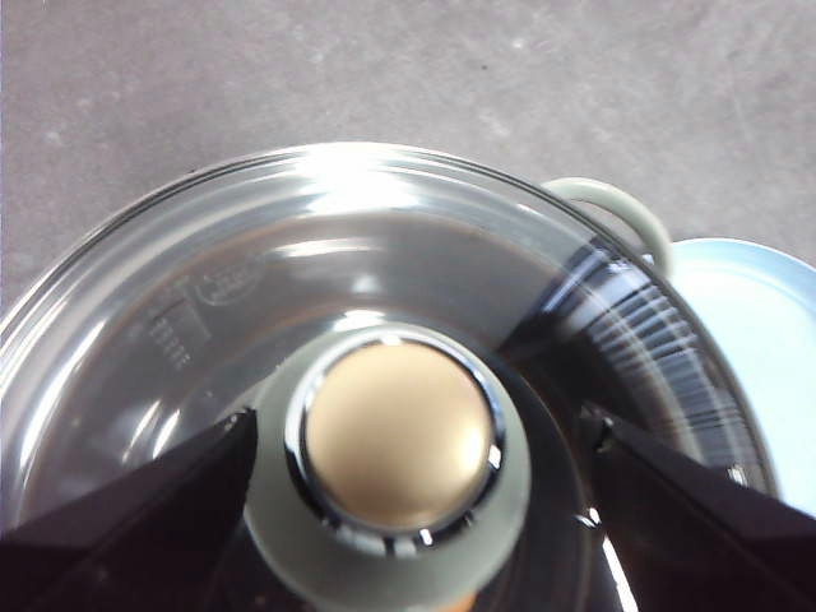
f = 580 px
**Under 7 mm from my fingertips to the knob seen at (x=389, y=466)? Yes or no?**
No

